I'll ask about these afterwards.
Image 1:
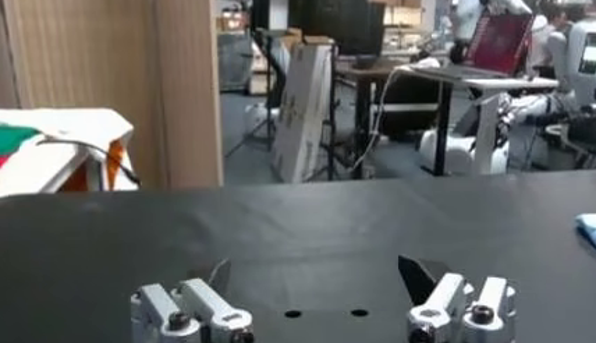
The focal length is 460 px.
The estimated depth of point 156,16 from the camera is 172 cm.
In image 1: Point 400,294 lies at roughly 37 cm from the camera.
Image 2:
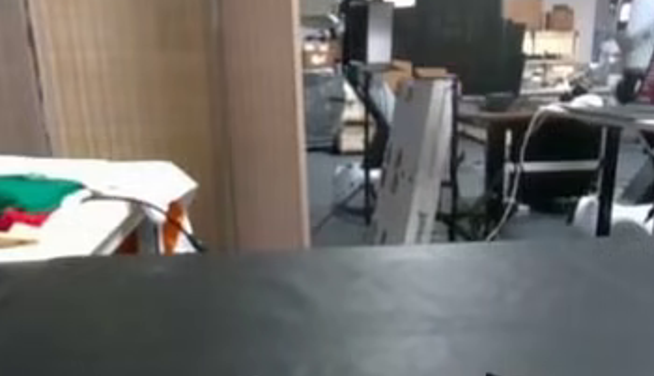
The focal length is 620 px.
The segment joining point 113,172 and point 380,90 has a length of 288 cm.
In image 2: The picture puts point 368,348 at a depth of 40 cm.
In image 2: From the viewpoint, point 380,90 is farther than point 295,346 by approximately 334 cm.
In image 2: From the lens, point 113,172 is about 100 cm away.
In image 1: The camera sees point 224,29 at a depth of 579 cm.
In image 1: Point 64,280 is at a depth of 39 cm.
